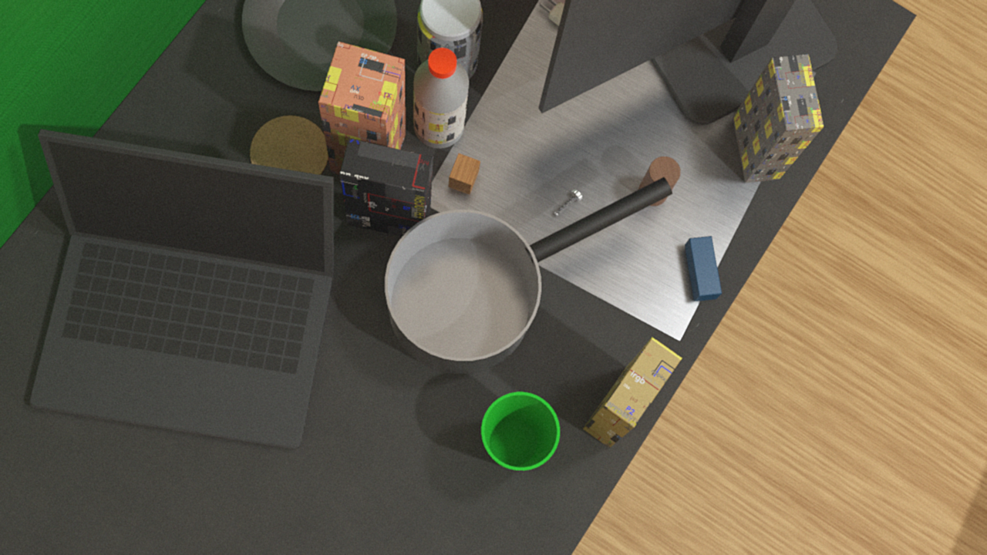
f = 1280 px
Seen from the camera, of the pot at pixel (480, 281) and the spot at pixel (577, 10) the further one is the pot at pixel (480, 281).
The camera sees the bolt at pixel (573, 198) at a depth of 1.51 m.
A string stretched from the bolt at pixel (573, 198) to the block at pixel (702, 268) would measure 0.17 m.
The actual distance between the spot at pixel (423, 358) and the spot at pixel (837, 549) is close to 1.19 m.
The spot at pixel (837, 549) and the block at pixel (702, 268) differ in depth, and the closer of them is the block at pixel (702, 268).
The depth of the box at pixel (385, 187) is 1.33 m.
